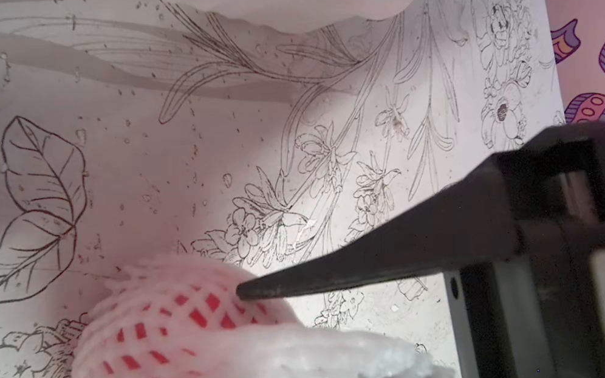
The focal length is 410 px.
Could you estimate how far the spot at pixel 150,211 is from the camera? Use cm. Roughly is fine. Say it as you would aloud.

Eighteen centimetres

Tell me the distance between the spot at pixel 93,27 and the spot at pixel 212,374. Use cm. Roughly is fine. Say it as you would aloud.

Fourteen centimetres

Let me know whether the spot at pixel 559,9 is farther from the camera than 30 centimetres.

Yes

